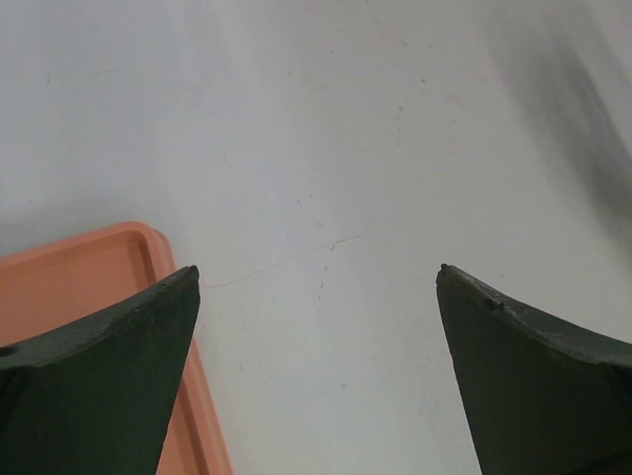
[request] How far is the orange tray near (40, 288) displaced sideways from the gripper fingers?
[reply] 20.5 cm left
[request] Is the orange tray beyond where the jaws end up after a 4 cm advance along their pointing direction? Answer yes or no.
[reply] yes
